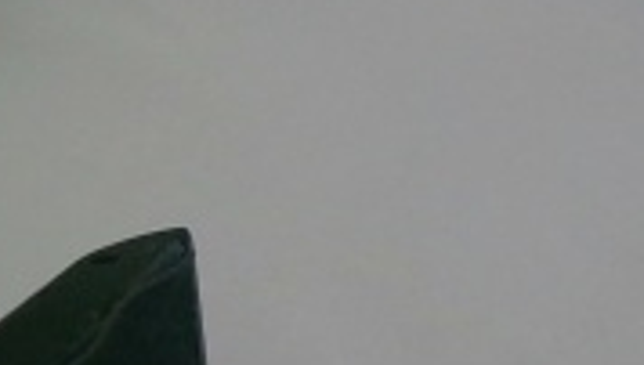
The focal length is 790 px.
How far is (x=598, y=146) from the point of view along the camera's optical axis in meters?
0.273

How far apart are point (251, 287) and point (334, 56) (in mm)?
122

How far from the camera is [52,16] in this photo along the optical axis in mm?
285

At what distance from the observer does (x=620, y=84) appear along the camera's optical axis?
0.315 m

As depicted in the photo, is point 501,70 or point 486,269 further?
point 501,70

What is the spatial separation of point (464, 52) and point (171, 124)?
0.412ft

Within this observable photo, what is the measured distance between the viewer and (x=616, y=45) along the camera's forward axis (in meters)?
0.344

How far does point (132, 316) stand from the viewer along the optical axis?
79mm

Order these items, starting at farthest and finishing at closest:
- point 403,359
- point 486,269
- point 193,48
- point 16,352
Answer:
point 193,48 → point 486,269 → point 403,359 → point 16,352

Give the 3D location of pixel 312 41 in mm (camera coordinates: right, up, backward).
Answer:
(-2, 52, -300)

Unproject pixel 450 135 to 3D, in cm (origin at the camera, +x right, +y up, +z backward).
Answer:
(4.4, 1.6, -26.4)

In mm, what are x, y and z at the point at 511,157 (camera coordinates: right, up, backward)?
(64, 9, -259)

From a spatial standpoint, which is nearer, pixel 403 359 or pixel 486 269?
pixel 403 359

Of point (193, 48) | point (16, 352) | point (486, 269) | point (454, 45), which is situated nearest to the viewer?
point (16, 352)

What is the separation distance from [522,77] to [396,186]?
97mm

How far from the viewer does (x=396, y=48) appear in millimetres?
307

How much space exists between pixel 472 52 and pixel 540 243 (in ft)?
0.371

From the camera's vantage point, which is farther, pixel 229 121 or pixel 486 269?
pixel 229 121

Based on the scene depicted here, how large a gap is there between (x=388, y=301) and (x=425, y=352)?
18 millimetres

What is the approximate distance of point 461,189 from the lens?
241 mm

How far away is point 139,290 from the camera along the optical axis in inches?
3.18

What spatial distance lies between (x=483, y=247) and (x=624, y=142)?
9.5 centimetres

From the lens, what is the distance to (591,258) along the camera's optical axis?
0.735 feet
